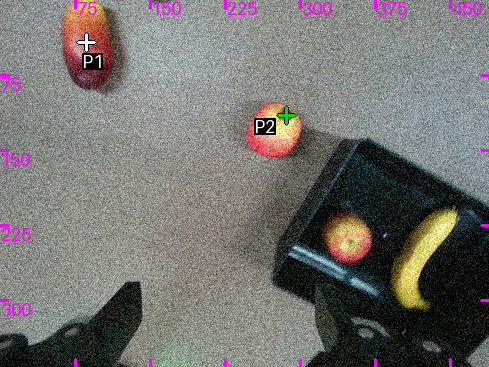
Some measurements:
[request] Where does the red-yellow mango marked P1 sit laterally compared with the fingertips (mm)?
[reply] 212 millimeters to the left
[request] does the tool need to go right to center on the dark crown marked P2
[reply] yes
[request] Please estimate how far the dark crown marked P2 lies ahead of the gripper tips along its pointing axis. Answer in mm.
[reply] 243 millimeters
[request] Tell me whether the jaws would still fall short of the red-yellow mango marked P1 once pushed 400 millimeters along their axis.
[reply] no
